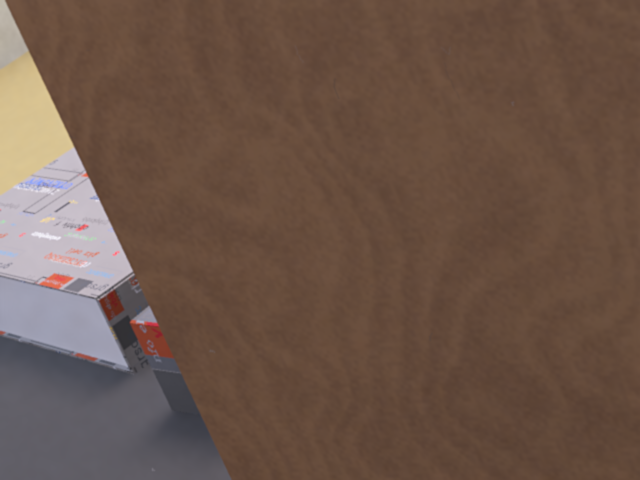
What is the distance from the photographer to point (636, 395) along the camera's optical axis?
0.36 m

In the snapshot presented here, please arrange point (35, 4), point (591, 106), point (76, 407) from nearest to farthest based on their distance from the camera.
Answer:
point (591, 106) → point (35, 4) → point (76, 407)

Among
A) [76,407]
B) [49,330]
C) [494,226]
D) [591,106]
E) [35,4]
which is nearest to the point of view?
[591,106]

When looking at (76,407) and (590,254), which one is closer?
(590,254)

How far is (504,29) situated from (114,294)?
39.3cm

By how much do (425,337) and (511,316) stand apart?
0.069 ft

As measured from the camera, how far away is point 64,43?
1.228ft

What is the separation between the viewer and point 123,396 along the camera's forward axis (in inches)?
27.36

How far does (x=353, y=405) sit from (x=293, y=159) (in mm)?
59

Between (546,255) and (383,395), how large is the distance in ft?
0.19

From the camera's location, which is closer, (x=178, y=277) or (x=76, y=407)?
(x=178, y=277)

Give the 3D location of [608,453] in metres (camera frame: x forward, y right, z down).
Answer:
(0.367, 0.057, 0.042)

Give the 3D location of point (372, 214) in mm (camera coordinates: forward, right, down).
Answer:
(362, 10, -5)

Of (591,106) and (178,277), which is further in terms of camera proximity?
(178,277)

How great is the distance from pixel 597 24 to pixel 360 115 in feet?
0.17

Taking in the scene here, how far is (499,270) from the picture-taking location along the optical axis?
0.35 meters

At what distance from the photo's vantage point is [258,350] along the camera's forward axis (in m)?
0.40

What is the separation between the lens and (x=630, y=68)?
1.043ft

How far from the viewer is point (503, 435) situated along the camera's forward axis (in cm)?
37.7

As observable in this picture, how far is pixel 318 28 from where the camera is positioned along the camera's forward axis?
343 millimetres

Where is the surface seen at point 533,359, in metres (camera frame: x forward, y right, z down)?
(0.363, 0.041, 0.023)

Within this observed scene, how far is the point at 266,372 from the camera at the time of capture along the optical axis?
1.309 ft

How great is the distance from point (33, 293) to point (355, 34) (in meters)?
0.42
